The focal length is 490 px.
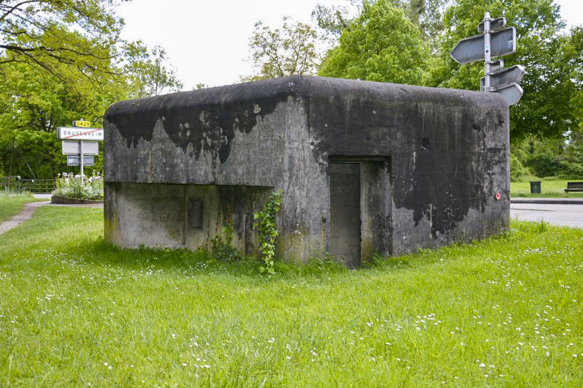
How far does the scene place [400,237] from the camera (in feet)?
22.9

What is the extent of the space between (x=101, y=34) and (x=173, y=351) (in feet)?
45.0

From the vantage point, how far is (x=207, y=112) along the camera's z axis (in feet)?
22.9

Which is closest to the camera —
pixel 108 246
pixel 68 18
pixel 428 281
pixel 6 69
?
pixel 428 281

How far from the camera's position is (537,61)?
66.0 feet

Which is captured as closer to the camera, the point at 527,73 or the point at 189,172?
the point at 189,172

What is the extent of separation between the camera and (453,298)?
15.5 feet

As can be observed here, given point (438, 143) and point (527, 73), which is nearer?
point (438, 143)

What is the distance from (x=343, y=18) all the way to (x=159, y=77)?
18909mm

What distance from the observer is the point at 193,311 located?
4340 millimetres

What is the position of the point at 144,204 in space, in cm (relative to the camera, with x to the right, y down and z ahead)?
(-251, 17, 843)

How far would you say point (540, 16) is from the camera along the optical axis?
2056 cm

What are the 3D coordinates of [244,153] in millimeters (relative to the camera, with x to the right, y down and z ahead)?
(-628, -542, 6598)

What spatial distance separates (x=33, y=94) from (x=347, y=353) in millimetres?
19831

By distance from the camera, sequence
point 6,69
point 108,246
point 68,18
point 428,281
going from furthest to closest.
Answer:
point 6,69 → point 68,18 → point 108,246 → point 428,281

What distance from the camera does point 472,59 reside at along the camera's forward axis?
29.8 ft

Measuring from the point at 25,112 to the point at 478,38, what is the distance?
33667 mm

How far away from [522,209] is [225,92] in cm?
1161

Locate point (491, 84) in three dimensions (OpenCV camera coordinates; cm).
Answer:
(353, -194, 869)

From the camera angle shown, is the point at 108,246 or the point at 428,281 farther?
the point at 108,246

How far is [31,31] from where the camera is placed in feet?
48.4

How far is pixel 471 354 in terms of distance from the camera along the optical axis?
3.39 meters

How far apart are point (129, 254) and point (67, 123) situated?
3185 cm
